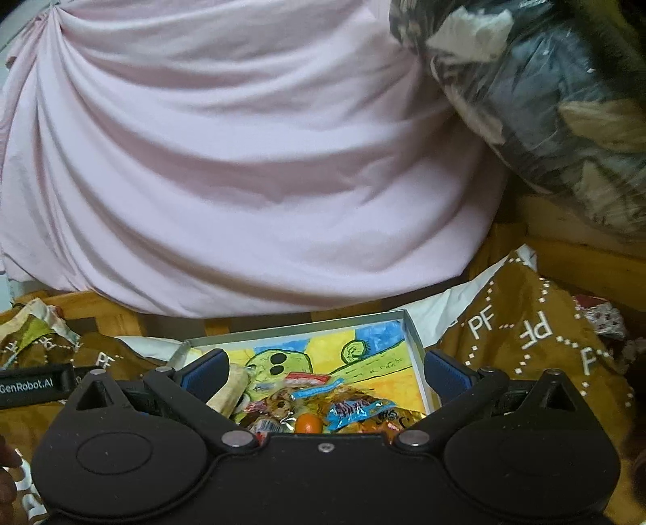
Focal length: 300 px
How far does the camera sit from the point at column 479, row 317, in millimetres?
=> 301 millimetres
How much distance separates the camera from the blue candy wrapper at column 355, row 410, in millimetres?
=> 265 millimetres
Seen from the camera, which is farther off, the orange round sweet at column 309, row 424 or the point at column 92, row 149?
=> the point at column 92, row 149
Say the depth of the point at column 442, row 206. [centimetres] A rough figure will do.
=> 44 centimetres
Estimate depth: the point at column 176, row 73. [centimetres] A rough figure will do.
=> 42 centimetres
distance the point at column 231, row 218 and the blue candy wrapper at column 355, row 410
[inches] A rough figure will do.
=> 14 inches
